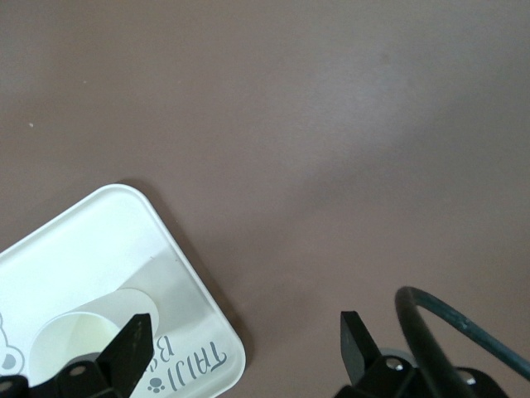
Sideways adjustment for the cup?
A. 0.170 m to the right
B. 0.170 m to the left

B

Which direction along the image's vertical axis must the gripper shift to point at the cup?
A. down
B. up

A

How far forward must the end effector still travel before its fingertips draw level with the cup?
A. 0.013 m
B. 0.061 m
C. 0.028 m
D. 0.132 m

D

